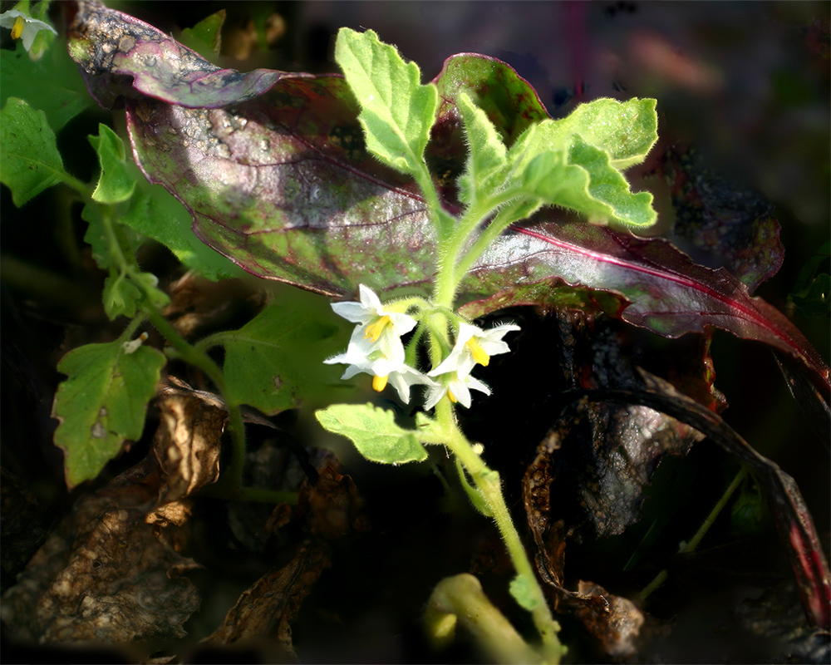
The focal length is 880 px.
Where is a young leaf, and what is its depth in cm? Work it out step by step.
Pixel: (388, 99)
Edges: (345, 27), (421, 170)
Apparent size = √((421 − 345)² + (170 − 27)²) = 162 px
Actual size ≈ 1.9 cm
Depth = focal length × actual size / apparent size = 880 × 1.9 / 162 = 10.3 cm
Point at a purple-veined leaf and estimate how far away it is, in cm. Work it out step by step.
Pixel: (289, 187)
Edges: (127, 110), (431, 257)
Apparent size = √((431 − 127)² + (257 − 110)²) = 338 px
Actual size ≈ 4.5 cm
Depth = focal length × actual size / apparent size = 880 × 4.5 / 338 = 11.7 cm
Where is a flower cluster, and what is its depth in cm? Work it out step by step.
Pixel: (390, 352)
Edges: (332, 307), (505, 352)
Apparent size = √((505 − 332)² + (352 − 307)²) = 179 px
Actual size ≈ 2.1 cm
Depth = focal length × actual size / apparent size = 880 × 2.1 / 179 = 10.3 cm
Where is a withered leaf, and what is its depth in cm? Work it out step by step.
Pixel: (303, 568)
Edges: (228, 643), (351, 480)
Apparent size = √((351 − 228)² + (643 − 480)²) = 204 px
Actual size ≈ 2.8 cm
Depth = focal length × actual size / apparent size = 880 × 2.8 / 204 = 12.1 cm
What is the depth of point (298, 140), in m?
0.119
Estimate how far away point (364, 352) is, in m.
0.103
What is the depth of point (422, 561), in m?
0.122
